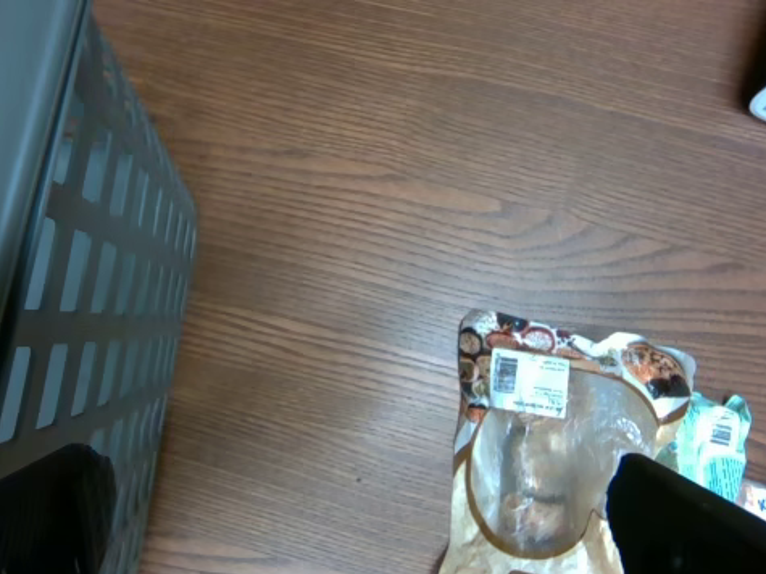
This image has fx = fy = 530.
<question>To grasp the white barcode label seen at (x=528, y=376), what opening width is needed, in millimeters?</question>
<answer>Just about 48 mm.</answer>
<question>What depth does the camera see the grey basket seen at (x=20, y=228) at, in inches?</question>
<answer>Depth: 4.3 in.</answer>
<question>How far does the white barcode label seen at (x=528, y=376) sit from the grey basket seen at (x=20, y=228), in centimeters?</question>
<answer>The distance is about 30.2 cm.</answer>
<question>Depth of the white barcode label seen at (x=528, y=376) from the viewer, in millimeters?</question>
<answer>The camera is 340 mm from the white barcode label seen at (x=528, y=376).</answer>
